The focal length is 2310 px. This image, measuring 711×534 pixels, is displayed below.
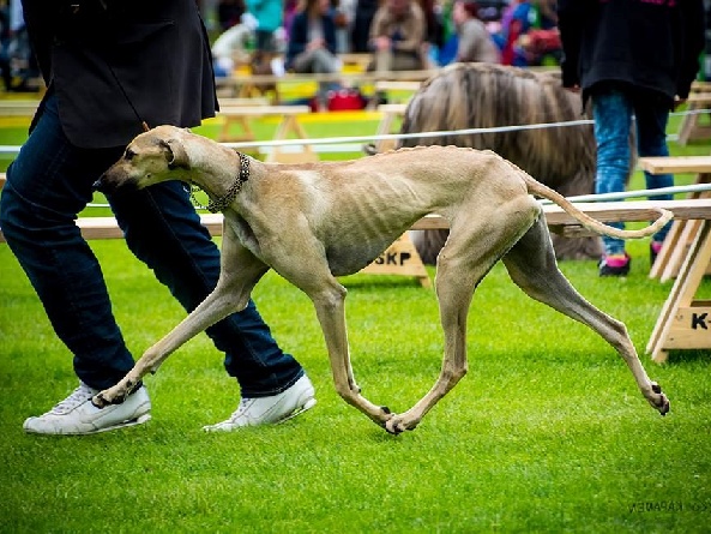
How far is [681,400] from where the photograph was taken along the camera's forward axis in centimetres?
881

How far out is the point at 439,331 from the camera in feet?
37.2

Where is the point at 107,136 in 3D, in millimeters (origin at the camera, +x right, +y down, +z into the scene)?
(-840, -442, 7840)

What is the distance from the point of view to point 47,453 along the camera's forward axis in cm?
811

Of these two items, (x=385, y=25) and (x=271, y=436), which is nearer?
(x=271, y=436)

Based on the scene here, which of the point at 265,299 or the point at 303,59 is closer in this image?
the point at 265,299

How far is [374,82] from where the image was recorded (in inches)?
1445

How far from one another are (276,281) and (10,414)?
17.4ft

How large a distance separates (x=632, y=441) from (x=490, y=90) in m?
6.76

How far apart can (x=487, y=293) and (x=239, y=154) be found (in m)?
5.31

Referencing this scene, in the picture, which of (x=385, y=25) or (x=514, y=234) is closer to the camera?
(x=514, y=234)

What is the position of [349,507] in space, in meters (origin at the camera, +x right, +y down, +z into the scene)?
(-0.02, 0.71, 6.87)

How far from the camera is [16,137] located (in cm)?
2929

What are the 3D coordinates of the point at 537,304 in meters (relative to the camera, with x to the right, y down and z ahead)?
(0.97, 0.20, 12.31)

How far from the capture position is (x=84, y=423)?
27.7 feet

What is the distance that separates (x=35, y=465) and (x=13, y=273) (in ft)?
24.8

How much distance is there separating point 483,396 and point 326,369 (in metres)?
1.29

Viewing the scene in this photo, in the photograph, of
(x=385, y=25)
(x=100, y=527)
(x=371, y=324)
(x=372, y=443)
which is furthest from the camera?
(x=385, y=25)

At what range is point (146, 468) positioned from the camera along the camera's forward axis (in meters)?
7.72

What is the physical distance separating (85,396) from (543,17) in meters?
35.7

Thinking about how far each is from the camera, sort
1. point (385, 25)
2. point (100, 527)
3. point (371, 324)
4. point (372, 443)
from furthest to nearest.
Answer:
1. point (385, 25)
2. point (371, 324)
3. point (372, 443)
4. point (100, 527)

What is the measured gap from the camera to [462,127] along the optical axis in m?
14.3

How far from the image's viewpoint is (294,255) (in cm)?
751
